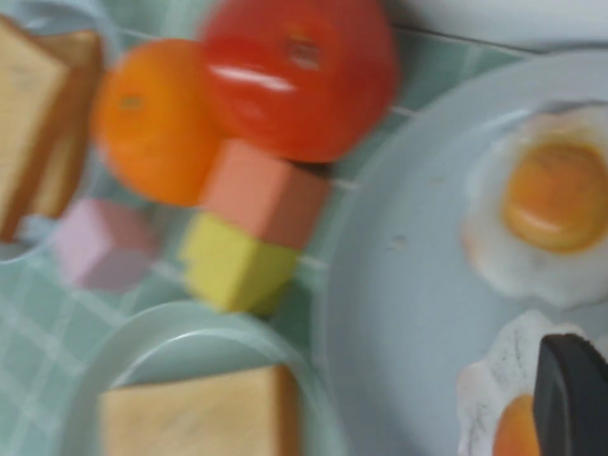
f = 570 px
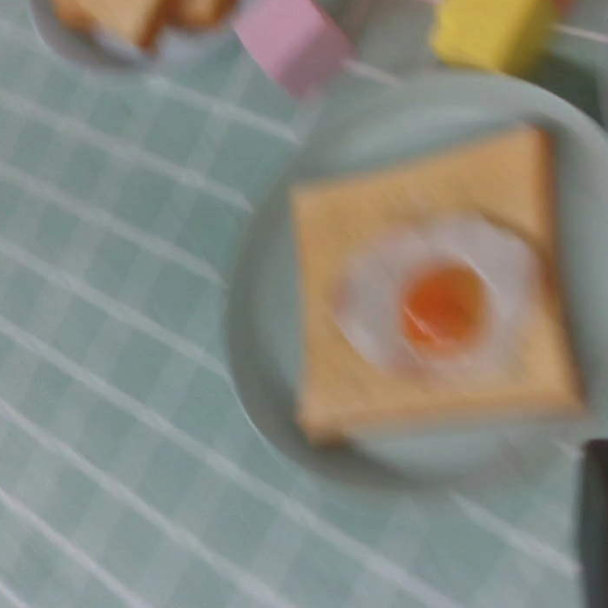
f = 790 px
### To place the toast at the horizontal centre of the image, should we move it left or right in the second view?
left

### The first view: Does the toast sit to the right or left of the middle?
left

